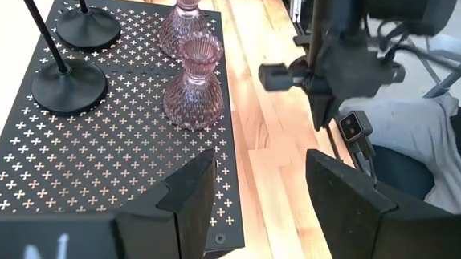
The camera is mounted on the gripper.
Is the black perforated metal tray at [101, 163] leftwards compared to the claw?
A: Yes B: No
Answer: A
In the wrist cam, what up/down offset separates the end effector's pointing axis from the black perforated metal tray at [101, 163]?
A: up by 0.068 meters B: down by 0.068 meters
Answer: B
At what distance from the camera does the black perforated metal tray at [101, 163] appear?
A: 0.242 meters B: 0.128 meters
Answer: A
